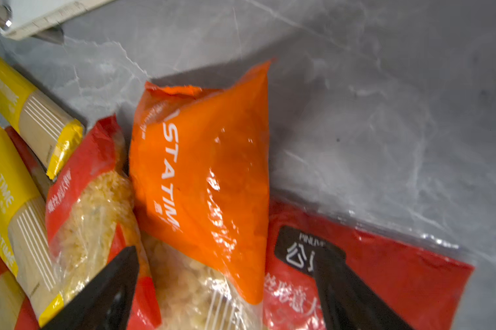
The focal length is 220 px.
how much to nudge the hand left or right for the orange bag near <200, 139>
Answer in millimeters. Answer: Approximately 14 mm to the left.
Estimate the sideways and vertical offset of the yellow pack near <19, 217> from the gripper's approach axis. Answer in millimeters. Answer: Aligning the claw with the yellow pack near <19, 217> in the gripper frame takes 287 mm to the left and 150 mm down.
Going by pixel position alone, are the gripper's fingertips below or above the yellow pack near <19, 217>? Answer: In the photo, the gripper's fingertips are below the yellow pack near <19, 217>.
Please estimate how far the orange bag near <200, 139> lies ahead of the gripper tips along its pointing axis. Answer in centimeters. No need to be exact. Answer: 7 cm.
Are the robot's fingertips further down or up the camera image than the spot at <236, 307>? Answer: In the camera image, the robot's fingertips appear further up.
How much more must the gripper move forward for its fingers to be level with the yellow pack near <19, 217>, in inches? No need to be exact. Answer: Roughly 6 in ahead of the tips.
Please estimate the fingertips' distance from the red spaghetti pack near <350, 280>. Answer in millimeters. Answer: About 48 mm from the red spaghetti pack near <350, 280>.
